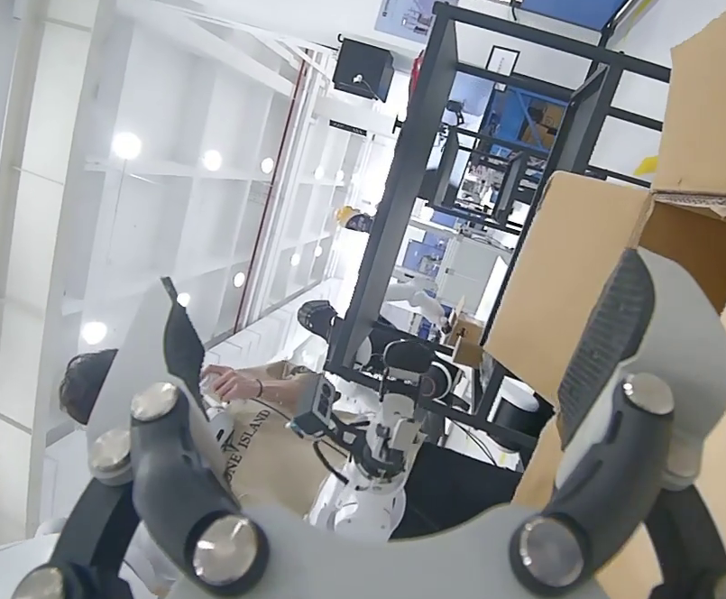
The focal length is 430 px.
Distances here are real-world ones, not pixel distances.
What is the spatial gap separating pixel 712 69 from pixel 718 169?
0.225 ft

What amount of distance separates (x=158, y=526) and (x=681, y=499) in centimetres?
8.8

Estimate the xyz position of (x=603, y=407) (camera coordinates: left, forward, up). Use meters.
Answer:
(-0.041, 0.074, -0.019)

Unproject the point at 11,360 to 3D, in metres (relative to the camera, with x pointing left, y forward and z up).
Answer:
(3.112, 4.226, -0.537)

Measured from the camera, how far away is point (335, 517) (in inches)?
24.41

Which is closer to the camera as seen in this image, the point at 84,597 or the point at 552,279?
the point at 84,597

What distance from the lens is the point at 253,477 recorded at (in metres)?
1.060

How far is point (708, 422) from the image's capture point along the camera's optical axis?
7.3 cm

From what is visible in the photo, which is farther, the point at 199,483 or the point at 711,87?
the point at 711,87

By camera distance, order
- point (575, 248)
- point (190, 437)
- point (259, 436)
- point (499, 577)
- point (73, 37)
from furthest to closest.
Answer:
1. point (73, 37)
2. point (259, 436)
3. point (575, 248)
4. point (190, 437)
5. point (499, 577)

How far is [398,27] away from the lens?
11.463 feet

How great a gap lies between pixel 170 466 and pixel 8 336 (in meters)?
5.154

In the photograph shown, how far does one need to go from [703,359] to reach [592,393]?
0.84 inches

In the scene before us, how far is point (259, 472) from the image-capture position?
3.494 feet

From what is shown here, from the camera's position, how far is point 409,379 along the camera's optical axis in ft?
1.809

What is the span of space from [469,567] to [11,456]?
5472 millimetres

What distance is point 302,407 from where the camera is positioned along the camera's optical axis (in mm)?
539

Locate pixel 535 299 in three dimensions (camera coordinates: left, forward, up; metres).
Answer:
(-0.173, 0.434, -0.004)

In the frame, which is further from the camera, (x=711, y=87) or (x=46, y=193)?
(x=46, y=193)

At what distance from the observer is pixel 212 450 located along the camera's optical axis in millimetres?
90

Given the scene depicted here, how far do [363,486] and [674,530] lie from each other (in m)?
0.530

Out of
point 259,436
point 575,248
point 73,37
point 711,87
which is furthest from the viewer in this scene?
point 73,37

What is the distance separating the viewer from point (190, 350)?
112 millimetres
